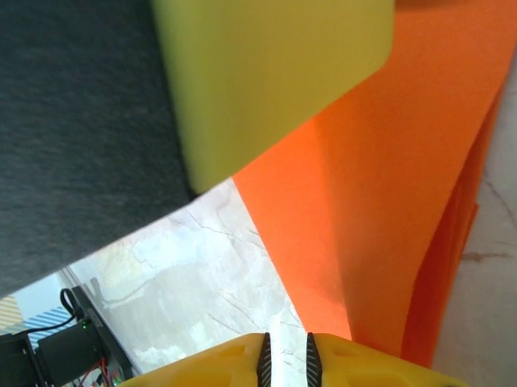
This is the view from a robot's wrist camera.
the orange paper located at (348, 198) approach depth from the jaw tips: 12 millimetres
Vertical direction from the gripper axis to the orange paper located at (348, 198) in wrist view: Up
the orange paper located at (348, 198) sideways correction: Right by 14 millimetres
